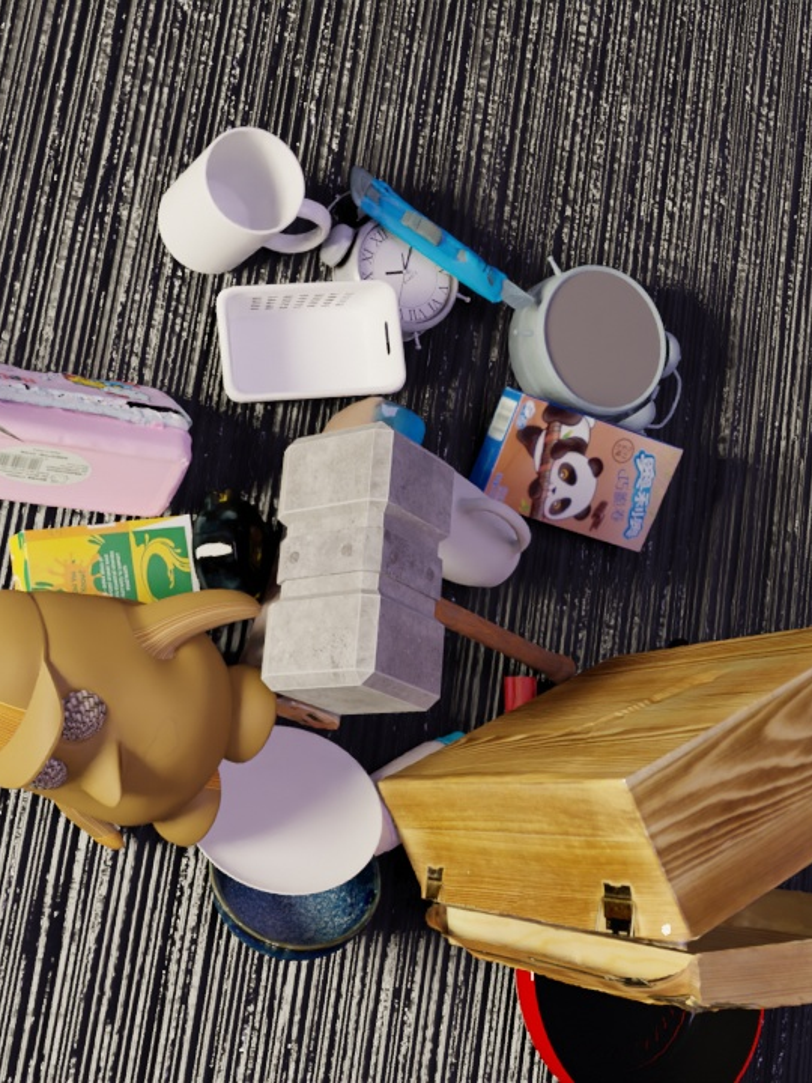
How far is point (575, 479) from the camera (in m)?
1.042
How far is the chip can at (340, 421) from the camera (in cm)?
96.7
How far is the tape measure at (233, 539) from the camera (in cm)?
93.3
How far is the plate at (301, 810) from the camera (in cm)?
92.7
